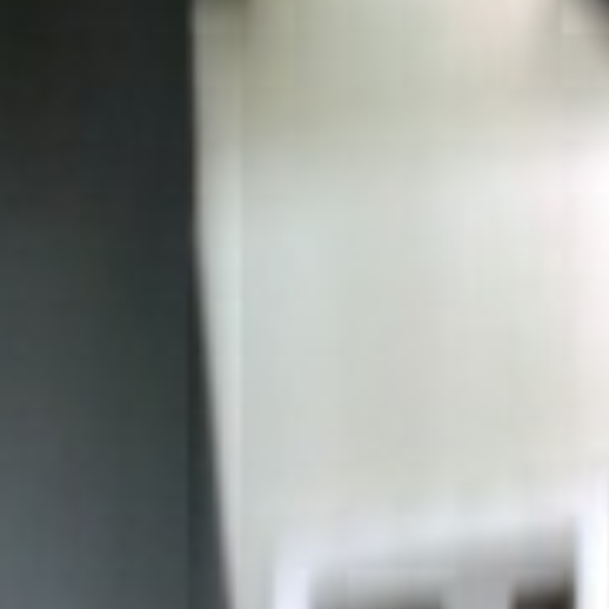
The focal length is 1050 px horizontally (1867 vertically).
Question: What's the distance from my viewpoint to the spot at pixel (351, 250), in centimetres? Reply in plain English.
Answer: The distance from the camera to the spot at pixel (351, 250) is 7.1 centimetres.

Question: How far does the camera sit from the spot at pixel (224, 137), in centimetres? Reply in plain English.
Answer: The range from the camera to the spot at pixel (224, 137) is 7.0 centimetres.

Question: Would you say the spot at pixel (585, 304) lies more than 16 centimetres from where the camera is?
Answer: nope

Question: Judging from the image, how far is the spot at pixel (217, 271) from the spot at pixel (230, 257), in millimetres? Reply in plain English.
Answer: The spot at pixel (217, 271) and the spot at pixel (230, 257) are 1 millimetre apart.

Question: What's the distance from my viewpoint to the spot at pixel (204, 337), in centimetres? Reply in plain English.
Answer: Relative to the camera, the spot at pixel (204, 337) sits at a depth of 10.4 centimetres.

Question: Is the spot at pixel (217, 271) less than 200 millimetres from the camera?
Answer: yep

